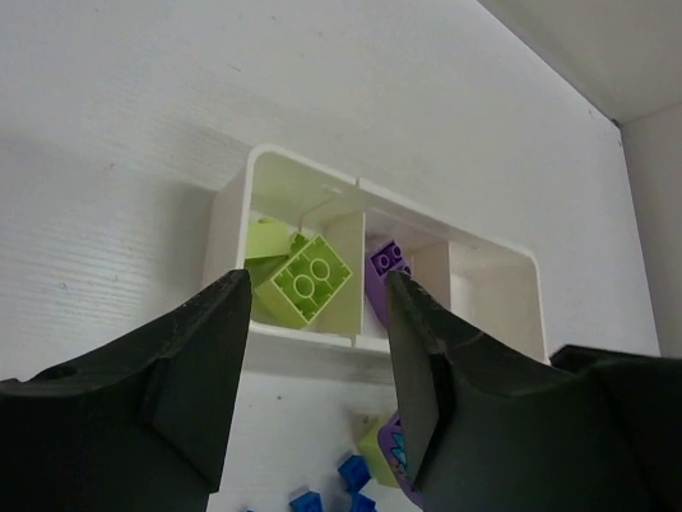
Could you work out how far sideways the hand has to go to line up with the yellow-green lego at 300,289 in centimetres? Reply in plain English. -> Around 1.8 centimetres left.
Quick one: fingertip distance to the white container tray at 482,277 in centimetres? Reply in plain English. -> The white container tray is 31.6 centimetres away.
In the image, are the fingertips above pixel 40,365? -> Yes.
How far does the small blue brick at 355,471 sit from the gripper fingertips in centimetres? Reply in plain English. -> The fingertips are 20.7 centimetres from the small blue brick at 355,471.
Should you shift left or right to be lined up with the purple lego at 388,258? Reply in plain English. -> Going by the photo, right.
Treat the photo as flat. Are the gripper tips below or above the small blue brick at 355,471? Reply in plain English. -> The gripper tips appear above the small blue brick at 355,471 in the photo.
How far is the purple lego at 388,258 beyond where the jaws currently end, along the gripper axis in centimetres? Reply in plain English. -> Estimated 11.8 centimetres.
